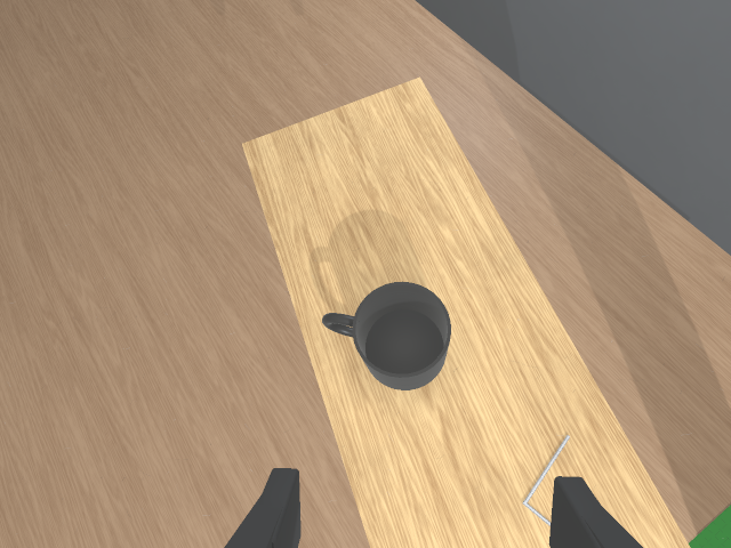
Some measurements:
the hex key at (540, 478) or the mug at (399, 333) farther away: The mug
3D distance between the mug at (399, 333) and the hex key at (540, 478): 18.3 cm
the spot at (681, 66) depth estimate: 56.7 cm
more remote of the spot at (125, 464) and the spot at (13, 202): The spot at (13, 202)
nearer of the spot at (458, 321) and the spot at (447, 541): The spot at (447, 541)
